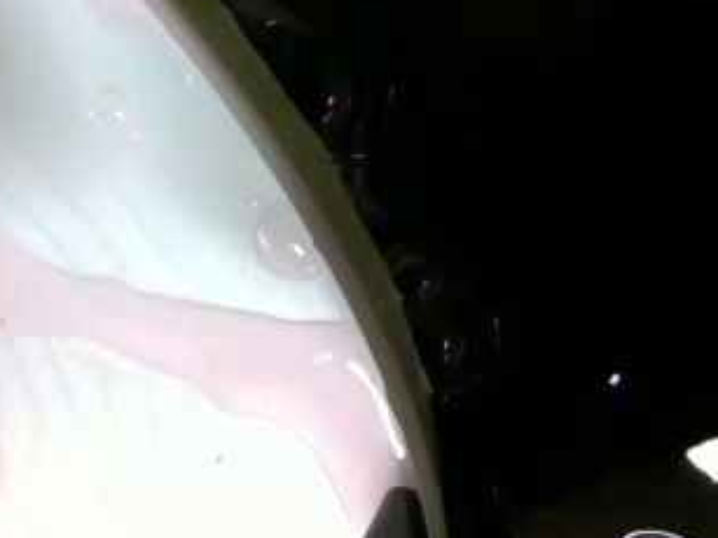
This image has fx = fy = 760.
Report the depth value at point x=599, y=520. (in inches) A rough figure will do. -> 4
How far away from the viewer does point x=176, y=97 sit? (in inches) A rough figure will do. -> 3
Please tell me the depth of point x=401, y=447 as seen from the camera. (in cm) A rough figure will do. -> 9
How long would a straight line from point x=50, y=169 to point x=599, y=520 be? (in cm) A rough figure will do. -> 8
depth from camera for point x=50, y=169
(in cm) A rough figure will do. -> 10
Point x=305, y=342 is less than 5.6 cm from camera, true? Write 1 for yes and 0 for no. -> 0
